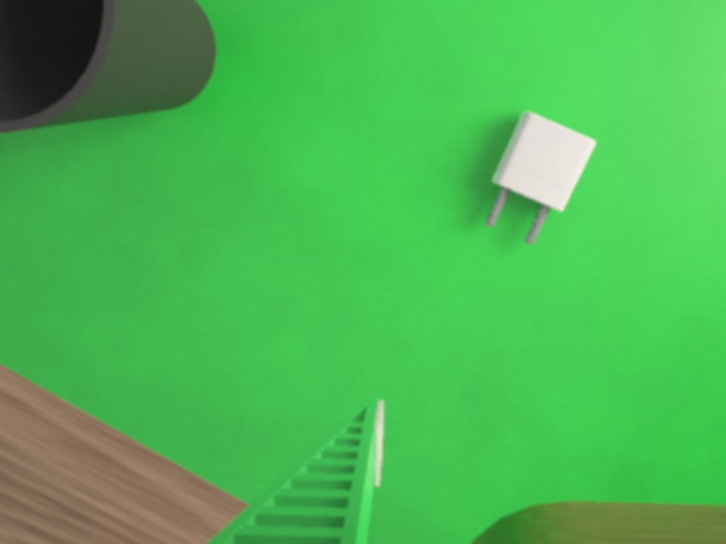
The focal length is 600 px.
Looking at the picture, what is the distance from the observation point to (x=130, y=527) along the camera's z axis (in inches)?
12.65

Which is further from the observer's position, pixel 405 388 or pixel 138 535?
pixel 138 535

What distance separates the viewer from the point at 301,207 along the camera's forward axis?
272mm

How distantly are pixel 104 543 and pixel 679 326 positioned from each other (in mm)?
309

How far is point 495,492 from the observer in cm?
28.9

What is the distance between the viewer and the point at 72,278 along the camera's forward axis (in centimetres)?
29.4

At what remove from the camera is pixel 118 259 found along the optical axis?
0.949ft

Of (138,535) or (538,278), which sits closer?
(538,278)

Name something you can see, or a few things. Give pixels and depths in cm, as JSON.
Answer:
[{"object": "charger", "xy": [540, 167], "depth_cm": 24.1}, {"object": "cup", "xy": [51, 51], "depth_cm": 23.9}]

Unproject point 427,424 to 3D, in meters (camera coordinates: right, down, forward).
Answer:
(0.031, 0.073, 0.286)

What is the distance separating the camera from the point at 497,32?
0.245 meters

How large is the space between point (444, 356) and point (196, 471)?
0.456 feet

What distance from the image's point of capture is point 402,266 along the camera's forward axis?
0.271 meters

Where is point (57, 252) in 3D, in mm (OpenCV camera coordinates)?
(-143, -9, 293)

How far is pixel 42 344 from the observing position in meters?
0.304

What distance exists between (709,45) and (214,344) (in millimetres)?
254

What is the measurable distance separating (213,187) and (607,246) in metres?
0.178
